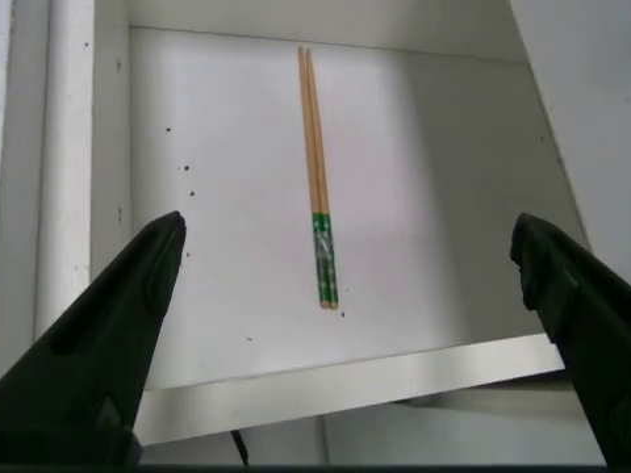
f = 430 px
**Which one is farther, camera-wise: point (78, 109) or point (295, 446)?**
point (295, 446)

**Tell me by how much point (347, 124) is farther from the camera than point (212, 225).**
Roughly 5.6 centimeters farther from the camera.

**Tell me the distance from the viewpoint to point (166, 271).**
The depth is 10.4 centimeters.

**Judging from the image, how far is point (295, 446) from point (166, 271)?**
I get 53.9 centimeters.

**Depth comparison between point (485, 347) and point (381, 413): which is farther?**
Point (381, 413) is further away.

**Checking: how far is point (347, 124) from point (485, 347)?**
24.1 centimeters or so.

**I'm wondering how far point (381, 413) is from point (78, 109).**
Roughly 33.3 centimeters.

